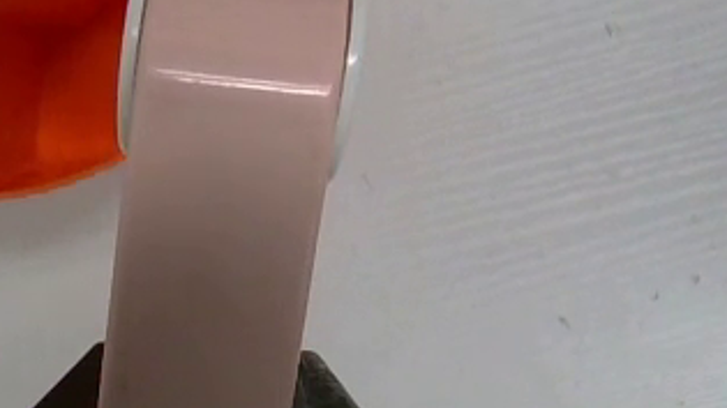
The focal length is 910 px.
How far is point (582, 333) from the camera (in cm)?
29.7
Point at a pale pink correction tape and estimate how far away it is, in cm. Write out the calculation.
Position in the image: (238, 56)
Endpoints: (121, 228), (312, 259)
Size in pixels = √((312 − 121)² + (259 − 228)²) = 193 px
Actual size ≈ 2.1 cm
Distance = focal length × actual size ÷ size in pixels = 910 × 2.1 ÷ 193 = 9.9 cm
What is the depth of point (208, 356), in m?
0.102
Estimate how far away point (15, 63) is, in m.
0.235
